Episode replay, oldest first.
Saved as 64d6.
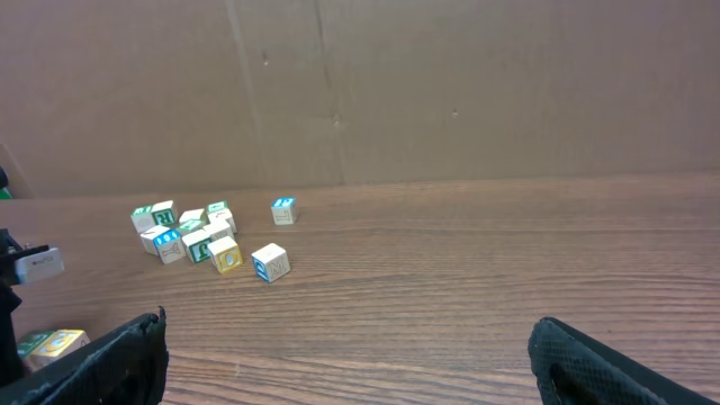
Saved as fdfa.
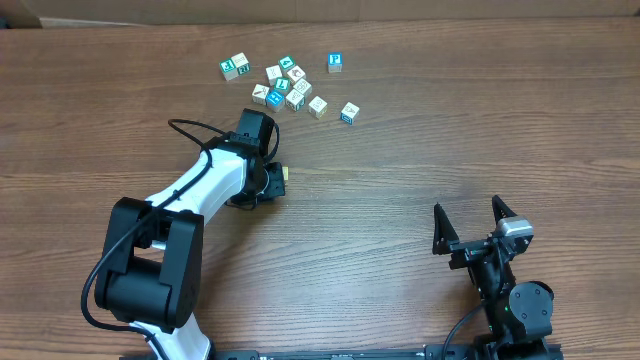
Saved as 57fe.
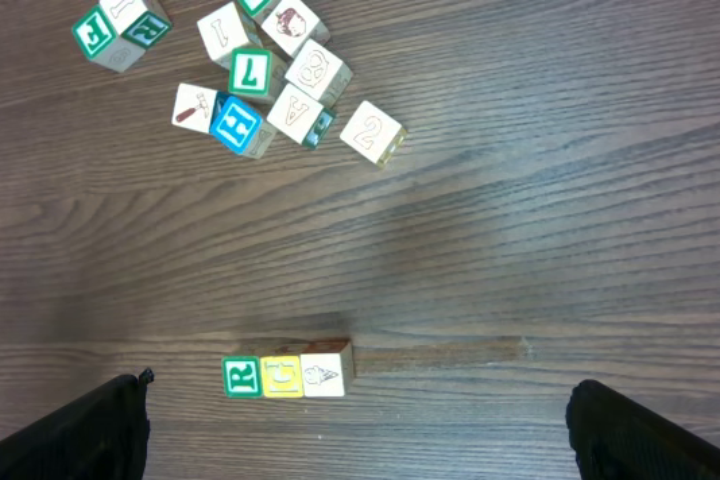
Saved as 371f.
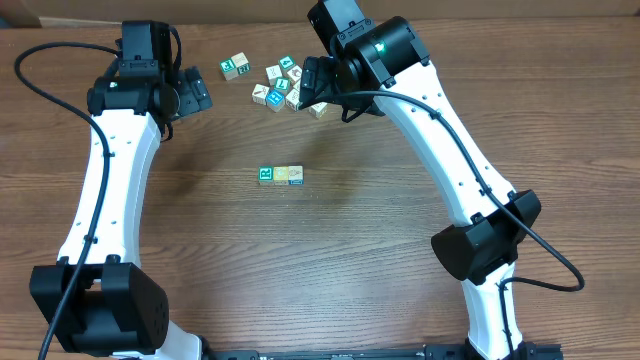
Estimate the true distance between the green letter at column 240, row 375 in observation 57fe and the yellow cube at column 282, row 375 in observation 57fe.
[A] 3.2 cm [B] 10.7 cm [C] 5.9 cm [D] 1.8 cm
A
